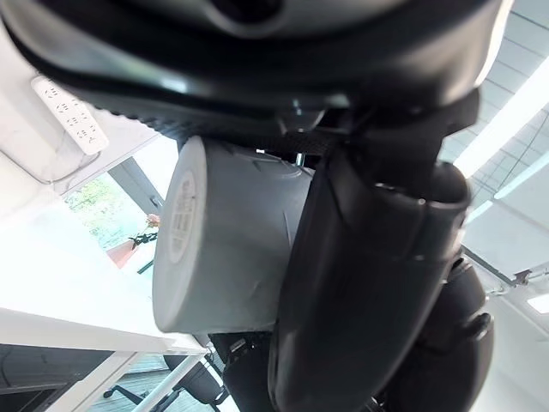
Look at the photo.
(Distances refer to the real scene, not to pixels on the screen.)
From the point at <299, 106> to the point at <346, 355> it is 5.8 cm.
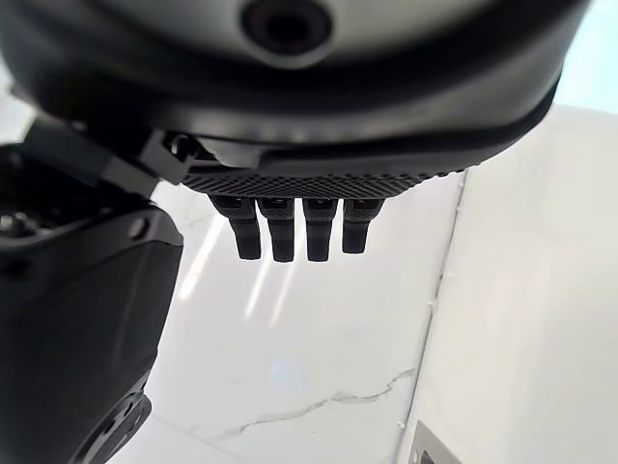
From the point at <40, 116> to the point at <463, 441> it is 55.9 cm.
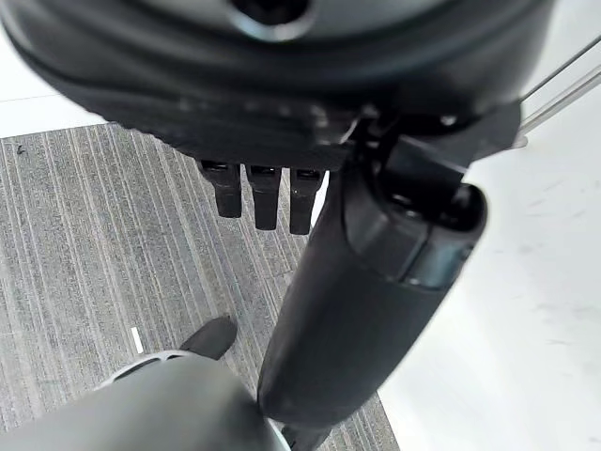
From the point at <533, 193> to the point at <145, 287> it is 65.8 cm.
